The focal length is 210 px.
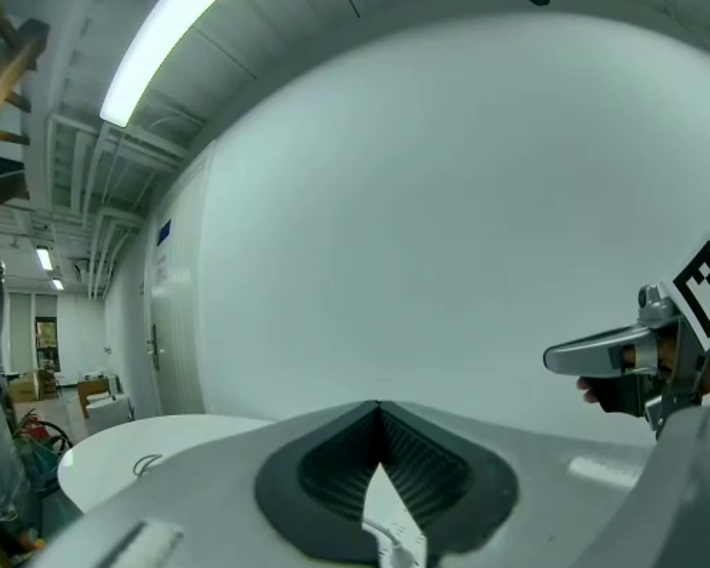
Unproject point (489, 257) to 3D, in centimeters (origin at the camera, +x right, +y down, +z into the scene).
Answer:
(26.7, -5.5, 38.1)

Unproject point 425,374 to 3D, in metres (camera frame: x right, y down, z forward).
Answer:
(0.148, 0.193, 0.419)

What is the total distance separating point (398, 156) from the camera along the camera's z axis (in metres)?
0.489

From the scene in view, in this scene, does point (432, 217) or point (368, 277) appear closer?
point (432, 217)

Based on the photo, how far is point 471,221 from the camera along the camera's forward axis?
0.403 m

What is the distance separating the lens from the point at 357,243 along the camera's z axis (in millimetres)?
520

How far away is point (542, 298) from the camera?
326 millimetres

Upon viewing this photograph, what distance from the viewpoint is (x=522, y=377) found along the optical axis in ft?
1.076

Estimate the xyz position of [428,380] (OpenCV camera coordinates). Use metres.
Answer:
(0.154, 0.205, 0.415)

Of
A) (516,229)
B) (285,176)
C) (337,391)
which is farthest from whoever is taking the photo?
(285,176)

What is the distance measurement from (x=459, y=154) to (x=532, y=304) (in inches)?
14.33

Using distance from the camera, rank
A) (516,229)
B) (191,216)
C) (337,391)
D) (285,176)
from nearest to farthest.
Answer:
(516,229) → (337,391) → (285,176) → (191,216)

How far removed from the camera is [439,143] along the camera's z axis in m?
0.443

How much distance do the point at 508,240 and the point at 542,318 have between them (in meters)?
0.170

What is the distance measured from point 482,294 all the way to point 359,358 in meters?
0.308

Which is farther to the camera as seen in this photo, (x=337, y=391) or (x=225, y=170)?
(x=225, y=170)

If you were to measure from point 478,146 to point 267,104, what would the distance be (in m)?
0.927

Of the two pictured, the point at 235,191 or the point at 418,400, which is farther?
the point at 235,191

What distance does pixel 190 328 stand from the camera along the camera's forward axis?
88.5cm

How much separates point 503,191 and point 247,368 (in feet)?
2.899

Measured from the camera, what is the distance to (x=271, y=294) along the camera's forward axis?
63.9 centimetres

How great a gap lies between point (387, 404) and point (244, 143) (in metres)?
1.120

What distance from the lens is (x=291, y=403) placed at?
576 millimetres
